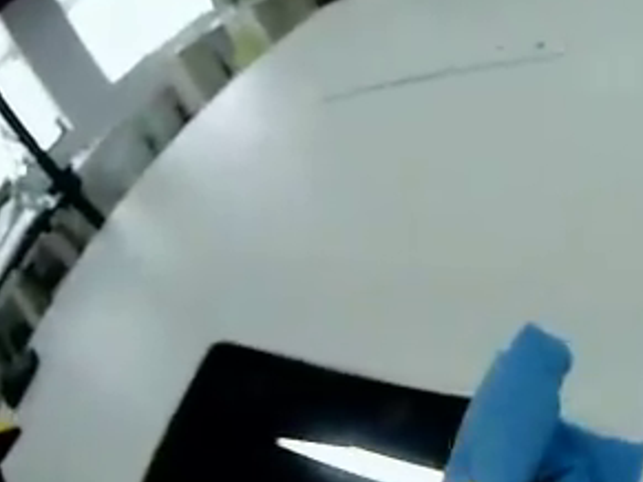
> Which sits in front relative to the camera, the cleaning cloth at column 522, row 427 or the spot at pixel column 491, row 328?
the cleaning cloth at column 522, row 427
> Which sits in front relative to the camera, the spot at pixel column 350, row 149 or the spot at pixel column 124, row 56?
the spot at pixel column 350, row 149
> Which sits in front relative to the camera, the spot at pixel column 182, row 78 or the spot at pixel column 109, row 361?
the spot at pixel column 109, row 361
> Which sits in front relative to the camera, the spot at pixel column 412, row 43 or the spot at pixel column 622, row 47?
the spot at pixel column 622, row 47
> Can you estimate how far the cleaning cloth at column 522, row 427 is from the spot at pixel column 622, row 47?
37 centimeters
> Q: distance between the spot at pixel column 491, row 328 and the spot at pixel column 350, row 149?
25 centimeters
